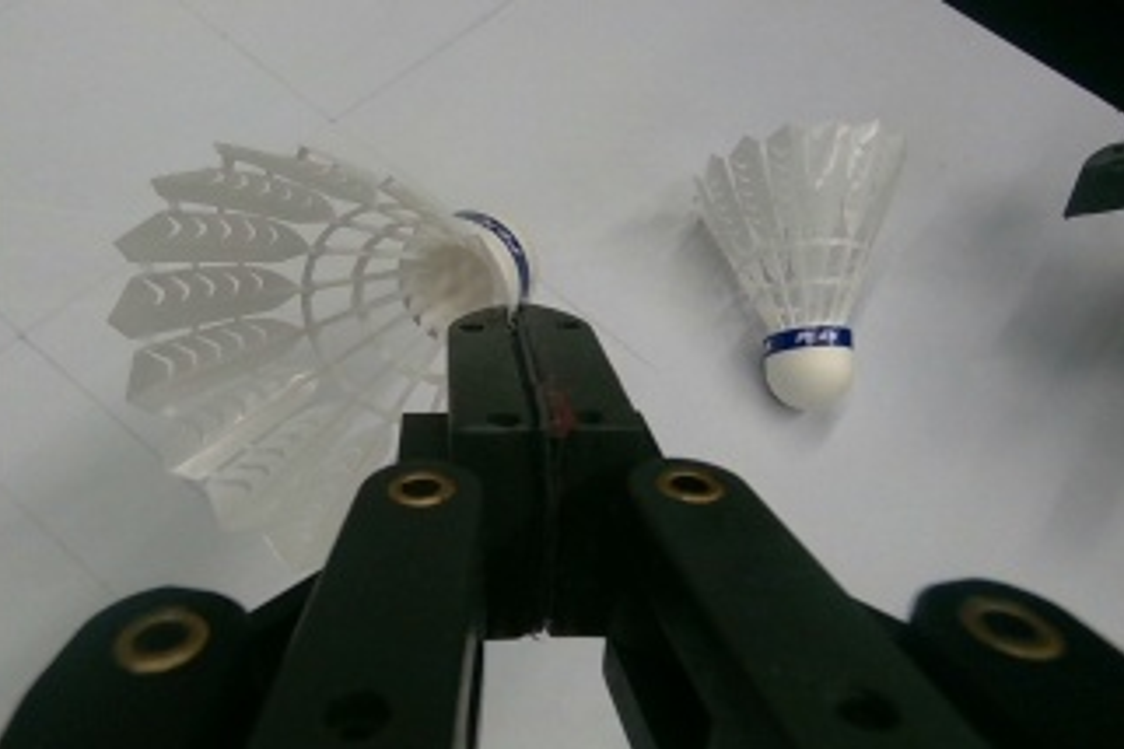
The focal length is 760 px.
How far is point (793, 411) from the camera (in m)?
0.242
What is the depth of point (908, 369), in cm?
25.9
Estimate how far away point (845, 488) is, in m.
0.234
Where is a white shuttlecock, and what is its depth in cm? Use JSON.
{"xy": [796, 197], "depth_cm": 22.0}
